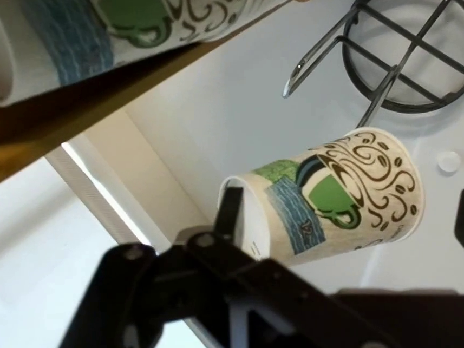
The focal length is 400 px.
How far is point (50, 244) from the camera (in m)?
0.749
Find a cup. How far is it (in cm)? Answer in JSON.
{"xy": [358, 181], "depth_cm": 24.4}
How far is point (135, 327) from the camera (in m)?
0.089
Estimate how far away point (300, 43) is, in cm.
54.2
